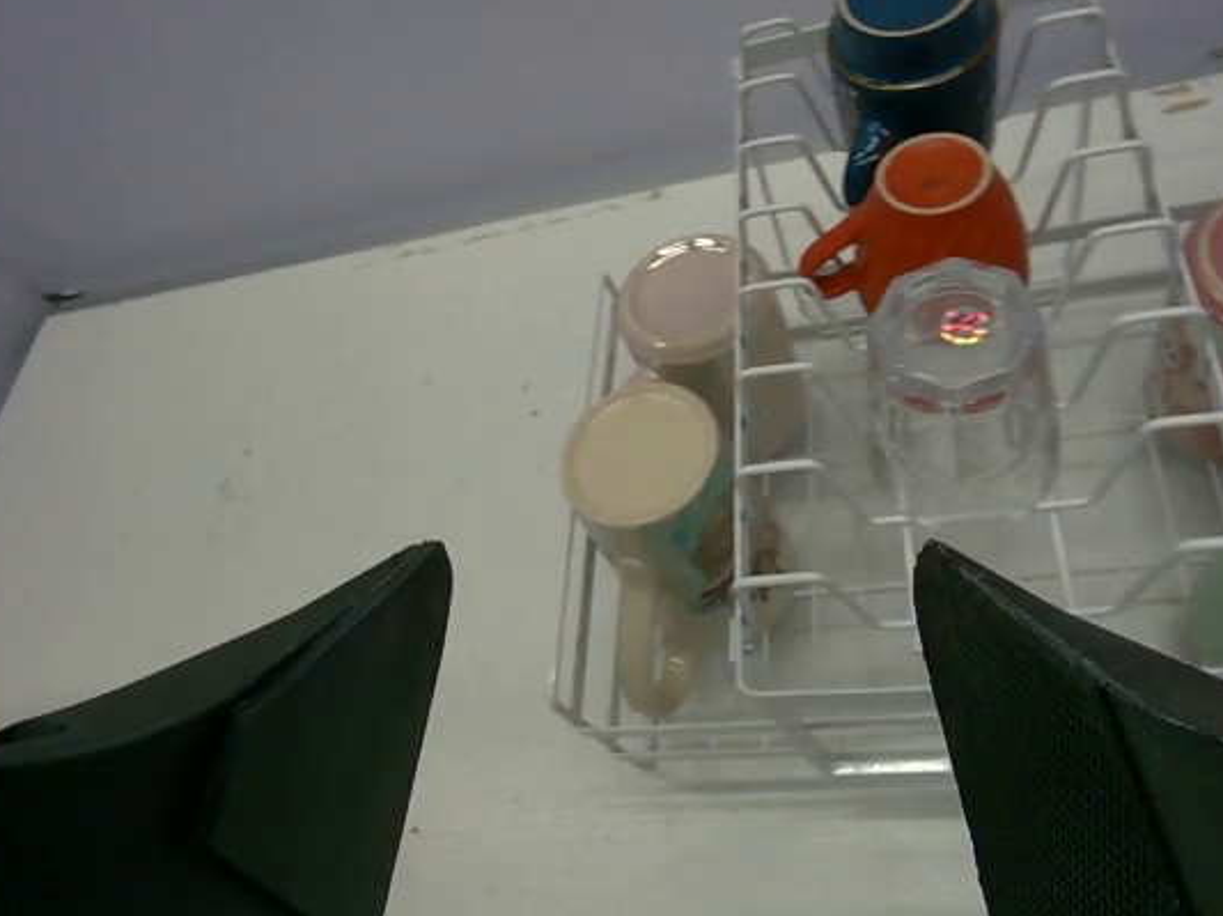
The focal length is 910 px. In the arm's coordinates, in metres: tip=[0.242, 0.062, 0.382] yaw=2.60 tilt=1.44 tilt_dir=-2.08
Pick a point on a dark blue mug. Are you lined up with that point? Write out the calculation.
Dark blue mug: pixel (912, 30)
Going straight down, the gripper lands at: (896, 851)
Gap right in the image ≈ 0.062 m
Gap up in the image ≈ 0.218 m
Image right, in the arm's axes = (cos(yaw), sin(yaw)) = (cos(2.60), sin(2.60)) = (-0.857, 0.516)
Image up, in the arm's axes = (-sin(yaw), cos(yaw)) = (-0.516, -0.857)
Move = gap right * image right + gap up * image up = 0.062 * (-0.857, 0.516) + 0.218 * (-0.516, -0.857) = (-0.166, -0.155) m
New position = tip + move = (0.242, 0.062) + (-0.166, -0.155) = (0.076, -0.093) m
Distance to move = sqrt((-0.166)^2 + (-0.155)^2) = 0.227 m
Lined up (within 0.02 m)? 0.227 >= 0.02, so no
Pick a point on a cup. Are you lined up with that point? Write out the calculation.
Cup: pixel (937, 203)
Going straight down, the gripper lands at: (896, 851)
Gap right in the image ≈ 0.060 m
Gap up in the image ≈ 0.158 m
Image right, in the arm's axes = (cos(yaw), sin(yaw)) = (cos(2.60), sin(2.60)) = (-0.857, 0.516)
Image up, in the arm's axes = (-sin(yaw), cos(yaw)) = (-0.516, -0.857)
Move = gap right * image right + gap up * image up = 0.060 * (-0.857, 0.516) + 0.158 * (-0.516, -0.857) = (-0.133, -0.104) m
New position = tip + move = (0.242, 0.062) + (-0.133, -0.104) = (0.109, -0.042) m
Distance to move = sqrt((-0.133)^2 + (-0.104)^2) = 0.169 m
Lined up (within 0.02 m)? 0.169 >= 0.02, so no
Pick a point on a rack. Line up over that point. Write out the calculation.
Rack: pixel (1136, 526)
Going straight down, the gripper lands at: (896, 851)
Gap right in the image ≈ 0.152 m
Gap up in the image ≈ 0.159 m
Image right, in the arm's axes = (cos(yaw), sin(yaw)) = (cos(2.60), sin(2.60)) = (-0.857, 0.516)
Image up, in the arm's axes = (-sin(yaw), cos(yaw)) = (-0.516, -0.857)
Move = gap right * image right + gap up * image up = 0.152 * (-0.857, 0.516) + 0.159 * (-0.516, -0.857) = (-0.212, -0.058) m
New position = tip + move = (0.242, 0.062) + (-0.212, -0.058) = (0.030, 0.004) m
Distance to move = sqrt((-0.212)^2 + (-0.058)^2) = 0.220 m
Lined up already (within 0.02 m)? 0.220 >= 0.02, so no
